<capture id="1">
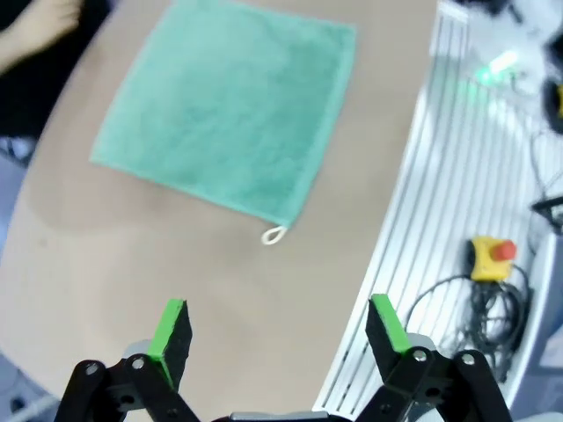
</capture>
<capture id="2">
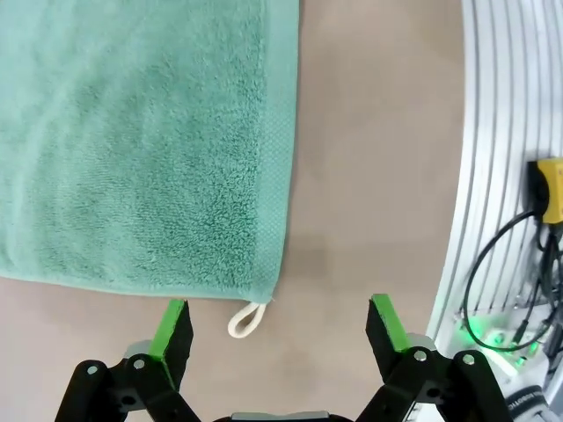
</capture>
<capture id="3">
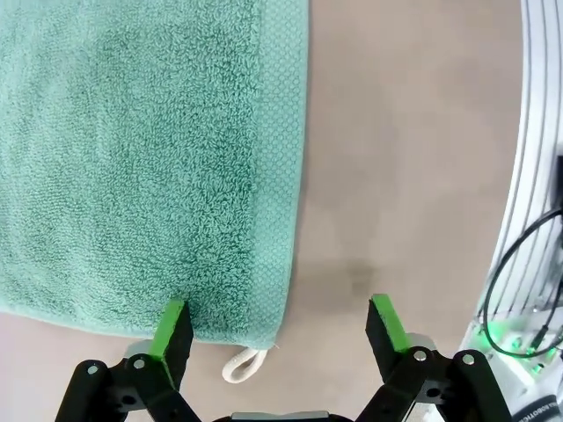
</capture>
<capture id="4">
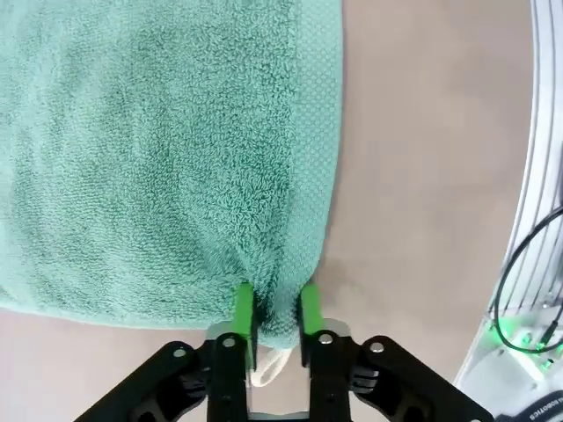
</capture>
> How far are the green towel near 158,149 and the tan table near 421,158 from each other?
Approximately 0.115 m
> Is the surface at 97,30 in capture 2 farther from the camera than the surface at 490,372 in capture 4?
No
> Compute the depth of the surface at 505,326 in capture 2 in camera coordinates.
Approximately 0.367 m
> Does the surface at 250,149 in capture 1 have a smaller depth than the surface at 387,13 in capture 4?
No
